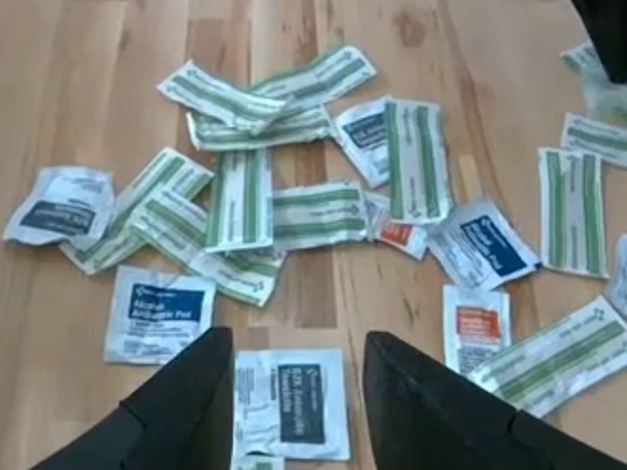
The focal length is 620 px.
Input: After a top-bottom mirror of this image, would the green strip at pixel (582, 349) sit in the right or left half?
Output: right
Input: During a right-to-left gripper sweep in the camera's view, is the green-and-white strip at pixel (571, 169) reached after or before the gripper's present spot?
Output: before
